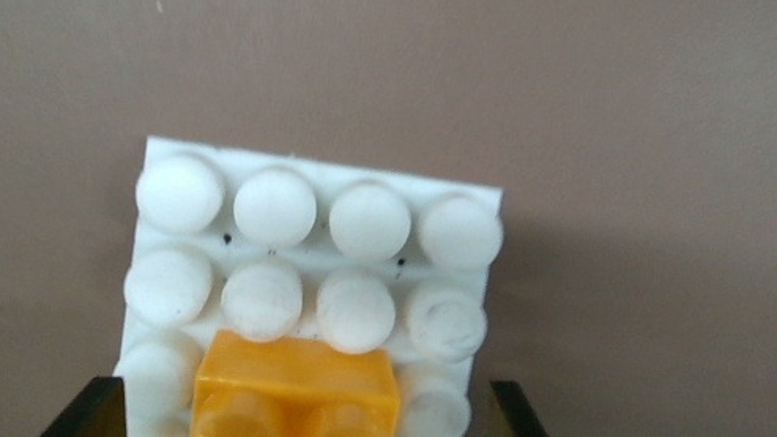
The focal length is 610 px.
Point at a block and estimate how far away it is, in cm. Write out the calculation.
Position in the image: (304, 295)
Edges: (125, 320), (470, 369)
Apparent size = √((470 - 125)² + (369 - 320)²) = 348 px
True size ≈ 12.7 cm
Depth = focal length · true size / apparent size = 610 · 12.7 / 348 = 22.3 cm
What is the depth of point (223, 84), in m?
0.22
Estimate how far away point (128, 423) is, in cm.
20.7
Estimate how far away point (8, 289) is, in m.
0.22
